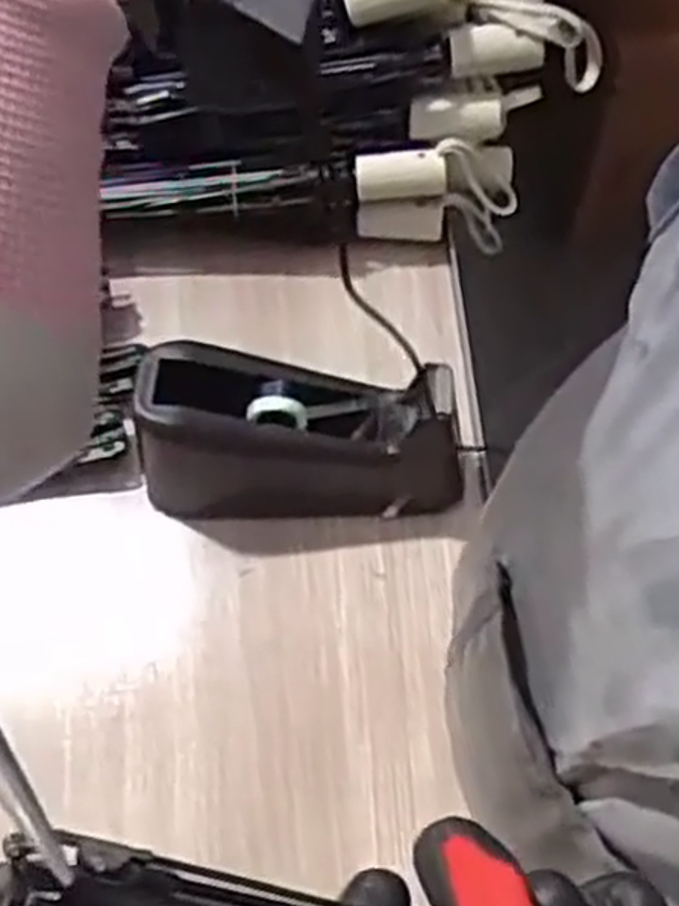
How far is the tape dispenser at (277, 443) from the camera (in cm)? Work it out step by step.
Edge pixels: (135, 434), (458, 424)
Real size ~ 20.2 cm
Size in pixels = sqrt((458 - 135)**2 + (434 - 424)**2) = 323 px
Focal length ~ 1080 px
Depth = focal length * real size / size in pixels = 1080 * 20.2 / 323 = 67.5 cm
